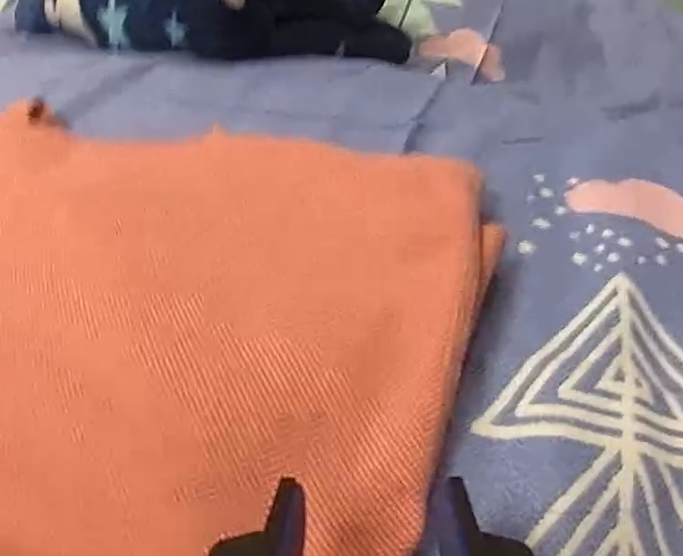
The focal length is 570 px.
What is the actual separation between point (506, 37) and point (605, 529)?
0.496 meters

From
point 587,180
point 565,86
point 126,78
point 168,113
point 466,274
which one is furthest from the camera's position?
point 565,86

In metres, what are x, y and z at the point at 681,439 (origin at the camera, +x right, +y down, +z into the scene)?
(0.104, 0.047, 0.146)

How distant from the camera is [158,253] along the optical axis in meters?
0.201

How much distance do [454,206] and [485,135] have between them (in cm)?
9.4

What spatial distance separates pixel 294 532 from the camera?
0.102 meters

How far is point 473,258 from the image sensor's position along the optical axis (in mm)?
182

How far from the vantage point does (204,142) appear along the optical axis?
255 millimetres

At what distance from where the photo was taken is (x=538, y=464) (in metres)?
0.144

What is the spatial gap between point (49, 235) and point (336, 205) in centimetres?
11.9

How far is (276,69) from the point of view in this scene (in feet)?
1.098

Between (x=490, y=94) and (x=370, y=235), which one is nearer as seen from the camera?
(x=370, y=235)

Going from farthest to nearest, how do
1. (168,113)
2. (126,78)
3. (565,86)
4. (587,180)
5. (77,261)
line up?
(565,86) > (126,78) > (168,113) > (587,180) > (77,261)

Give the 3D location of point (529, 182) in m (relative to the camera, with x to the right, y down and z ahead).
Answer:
(0.085, -0.045, 0.247)

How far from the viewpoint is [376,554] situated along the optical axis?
0.123 m

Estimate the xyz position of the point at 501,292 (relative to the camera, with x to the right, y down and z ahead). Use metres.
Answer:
(0.056, 0.004, 0.194)

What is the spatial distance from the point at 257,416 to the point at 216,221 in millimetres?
90

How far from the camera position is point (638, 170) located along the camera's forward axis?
0.260 m

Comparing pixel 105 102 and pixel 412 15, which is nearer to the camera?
pixel 105 102

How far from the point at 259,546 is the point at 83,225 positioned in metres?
0.174

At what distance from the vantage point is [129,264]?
199 millimetres

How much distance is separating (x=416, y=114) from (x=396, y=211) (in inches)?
4.05

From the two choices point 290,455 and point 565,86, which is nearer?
point 290,455
